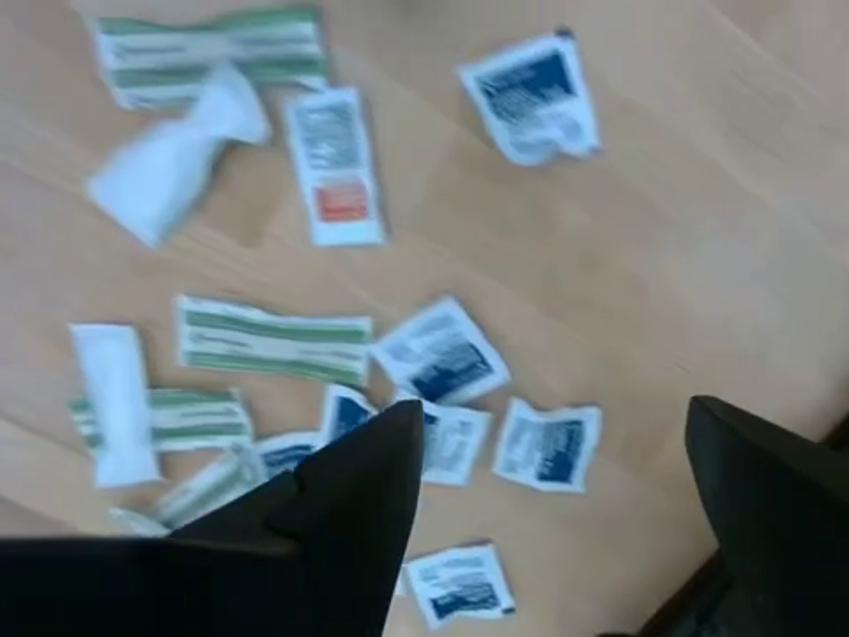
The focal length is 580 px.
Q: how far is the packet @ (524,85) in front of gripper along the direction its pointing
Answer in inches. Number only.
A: 6.1
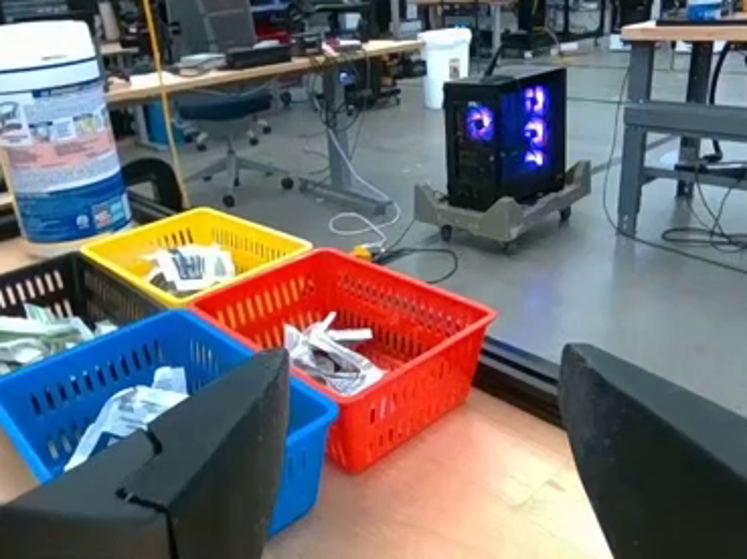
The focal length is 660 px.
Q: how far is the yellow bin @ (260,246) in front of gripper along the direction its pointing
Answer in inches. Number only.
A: 15.5
